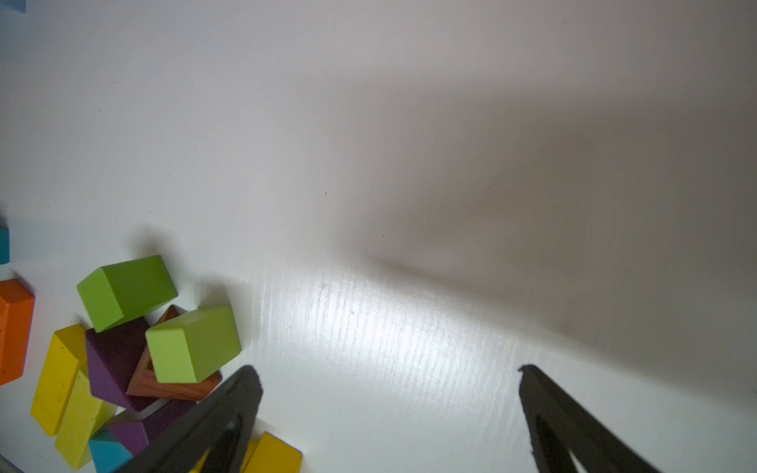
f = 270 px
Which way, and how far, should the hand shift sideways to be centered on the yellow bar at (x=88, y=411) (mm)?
220 millimetres left
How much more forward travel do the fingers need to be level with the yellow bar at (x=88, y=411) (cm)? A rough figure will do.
~6 centimetres
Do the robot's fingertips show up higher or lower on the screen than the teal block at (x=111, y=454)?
Higher
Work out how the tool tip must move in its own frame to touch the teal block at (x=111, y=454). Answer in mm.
201 millimetres left / 137 millimetres down / 44 millimetres forward
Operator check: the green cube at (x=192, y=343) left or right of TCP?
Left
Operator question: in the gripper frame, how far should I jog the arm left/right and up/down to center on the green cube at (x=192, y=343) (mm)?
101 millimetres left / 24 millimetres down
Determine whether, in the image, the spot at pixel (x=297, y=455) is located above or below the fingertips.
Below
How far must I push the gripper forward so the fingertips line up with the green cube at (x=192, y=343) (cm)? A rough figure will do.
~4 centimetres
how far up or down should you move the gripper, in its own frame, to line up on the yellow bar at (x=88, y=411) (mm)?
112 millimetres down
